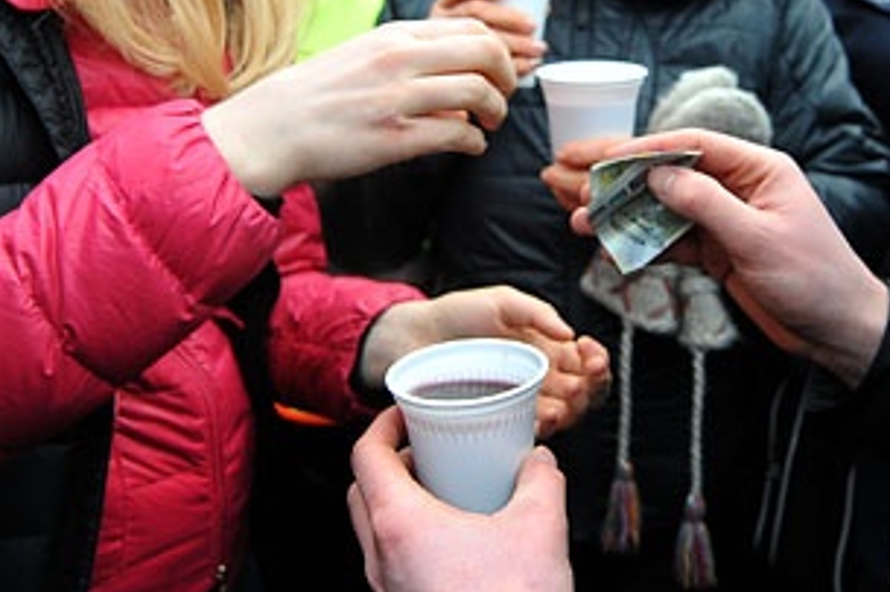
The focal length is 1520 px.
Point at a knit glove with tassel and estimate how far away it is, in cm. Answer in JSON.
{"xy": [678, 316], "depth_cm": 113.7}
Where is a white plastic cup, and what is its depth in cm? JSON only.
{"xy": [471, 415], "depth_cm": 75.1}
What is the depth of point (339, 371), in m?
1.029
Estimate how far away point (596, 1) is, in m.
1.328
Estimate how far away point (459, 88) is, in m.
0.915
